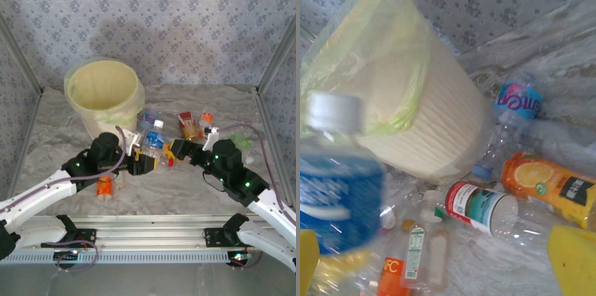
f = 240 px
[INFO] the red-and-teal bottle seen at (x=482, y=206) offset from the fingertips along pointing direction: 7.6 in.
[INFO] the cream bin seen at (x=417, y=117) camera range: 13.3 in.
[INFO] the orange-label bottle seen at (x=555, y=188) distance to camera: 11.0 in.
[INFO] remaining gripper advance to the held bottle seen at (x=331, y=197): 1.5 in.
